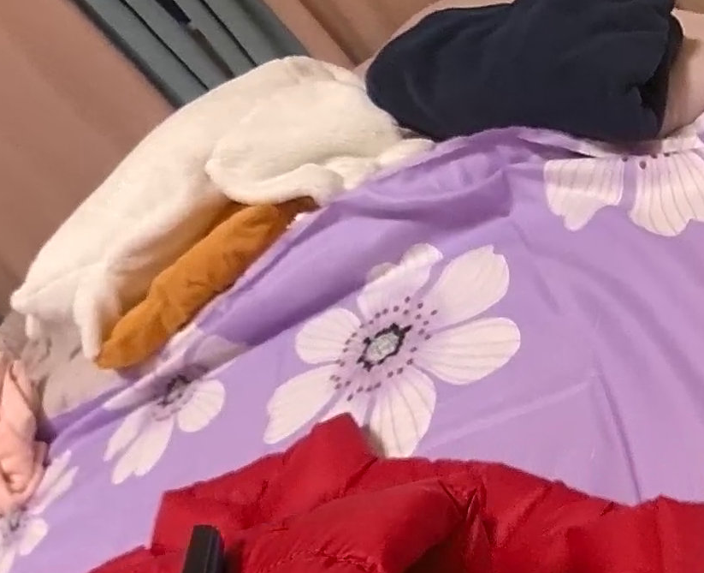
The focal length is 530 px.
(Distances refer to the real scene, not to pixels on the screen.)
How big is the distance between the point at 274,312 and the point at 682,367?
40.0cm

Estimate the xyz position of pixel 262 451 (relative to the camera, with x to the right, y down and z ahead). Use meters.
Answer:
(-0.073, 0.135, 0.415)

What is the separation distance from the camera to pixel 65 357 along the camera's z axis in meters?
0.794

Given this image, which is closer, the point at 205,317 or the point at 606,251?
the point at 606,251

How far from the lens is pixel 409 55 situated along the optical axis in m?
0.519

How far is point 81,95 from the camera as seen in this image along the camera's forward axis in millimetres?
1225

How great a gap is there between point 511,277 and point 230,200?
0.339 meters

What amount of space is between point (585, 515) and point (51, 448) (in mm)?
796

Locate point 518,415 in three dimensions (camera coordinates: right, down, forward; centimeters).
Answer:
(10.0, 7.1, 29.6)

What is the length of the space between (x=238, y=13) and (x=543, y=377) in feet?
3.780

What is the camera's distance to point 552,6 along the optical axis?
1.373 feet

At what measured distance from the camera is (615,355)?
0.283m

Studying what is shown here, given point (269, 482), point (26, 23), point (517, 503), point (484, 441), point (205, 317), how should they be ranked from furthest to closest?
point (26, 23), point (205, 317), point (269, 482), point (484, 441), point (517, 503)

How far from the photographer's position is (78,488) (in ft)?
1.856

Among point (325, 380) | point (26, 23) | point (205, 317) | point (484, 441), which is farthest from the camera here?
point (26, 23)

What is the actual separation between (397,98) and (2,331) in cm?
117.0

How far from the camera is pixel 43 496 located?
0.610m

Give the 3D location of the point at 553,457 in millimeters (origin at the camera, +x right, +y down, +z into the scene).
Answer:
(110, 84, 256)

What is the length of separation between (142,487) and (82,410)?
270 mm

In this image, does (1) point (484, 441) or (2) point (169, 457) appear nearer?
(1) point (484, 441)

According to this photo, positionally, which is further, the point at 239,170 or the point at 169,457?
the point at 239,170

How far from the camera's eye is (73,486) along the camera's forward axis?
0.578 m

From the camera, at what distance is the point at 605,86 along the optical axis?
37.5 cm
